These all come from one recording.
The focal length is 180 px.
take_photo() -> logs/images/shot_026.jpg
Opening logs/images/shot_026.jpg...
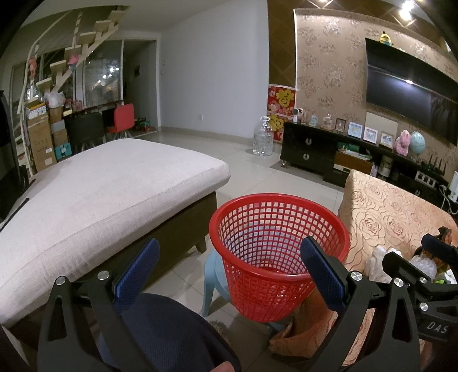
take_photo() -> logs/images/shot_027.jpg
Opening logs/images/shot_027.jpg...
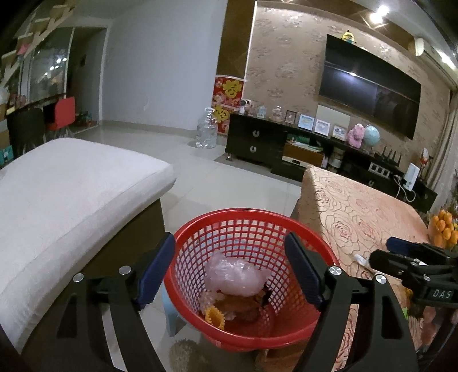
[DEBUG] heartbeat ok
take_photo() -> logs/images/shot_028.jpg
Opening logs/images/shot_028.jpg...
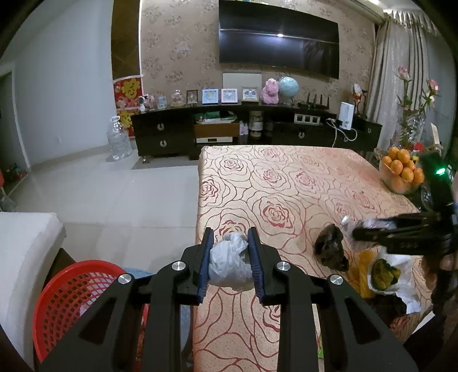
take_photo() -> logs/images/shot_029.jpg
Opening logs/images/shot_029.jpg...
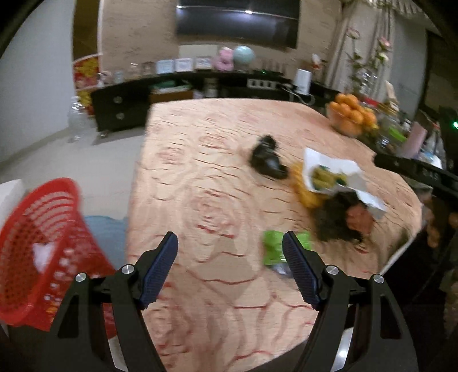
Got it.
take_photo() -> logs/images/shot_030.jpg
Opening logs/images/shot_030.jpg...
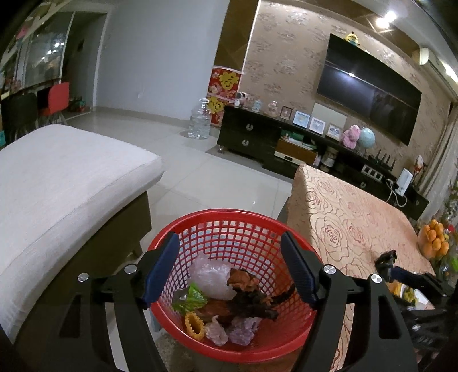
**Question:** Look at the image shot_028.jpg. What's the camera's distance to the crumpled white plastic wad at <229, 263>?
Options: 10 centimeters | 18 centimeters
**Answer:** 10 centimeters

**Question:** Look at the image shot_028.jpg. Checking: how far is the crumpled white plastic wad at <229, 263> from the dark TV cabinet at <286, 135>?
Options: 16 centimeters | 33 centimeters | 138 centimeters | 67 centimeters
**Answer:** 138 centimeters

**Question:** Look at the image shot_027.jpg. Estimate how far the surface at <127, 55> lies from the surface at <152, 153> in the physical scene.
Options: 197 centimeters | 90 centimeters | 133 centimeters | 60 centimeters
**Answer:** 197 centimeters

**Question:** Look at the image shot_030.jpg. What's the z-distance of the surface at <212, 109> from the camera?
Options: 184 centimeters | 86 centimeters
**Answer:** 184 centimeters

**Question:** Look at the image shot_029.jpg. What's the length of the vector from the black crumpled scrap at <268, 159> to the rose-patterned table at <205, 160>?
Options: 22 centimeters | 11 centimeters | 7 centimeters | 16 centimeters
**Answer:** 11 centimeters

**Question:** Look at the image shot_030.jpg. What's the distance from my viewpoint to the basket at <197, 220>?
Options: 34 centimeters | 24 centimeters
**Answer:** 24 centimeters

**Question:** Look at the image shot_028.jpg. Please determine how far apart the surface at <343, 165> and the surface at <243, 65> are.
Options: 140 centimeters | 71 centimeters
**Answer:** 140 centimeters

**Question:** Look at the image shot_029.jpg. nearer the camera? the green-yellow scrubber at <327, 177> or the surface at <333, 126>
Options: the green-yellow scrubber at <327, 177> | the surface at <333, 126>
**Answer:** the green-yellow scrubber at <327, 177>

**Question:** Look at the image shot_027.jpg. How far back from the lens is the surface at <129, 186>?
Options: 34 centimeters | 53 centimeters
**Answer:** 34 centimeters

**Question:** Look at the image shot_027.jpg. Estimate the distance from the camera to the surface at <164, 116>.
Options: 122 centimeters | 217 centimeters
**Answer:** 217 centimeters

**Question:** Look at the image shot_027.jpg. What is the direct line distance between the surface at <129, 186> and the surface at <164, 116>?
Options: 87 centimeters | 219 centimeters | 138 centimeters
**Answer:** 219 centimeters

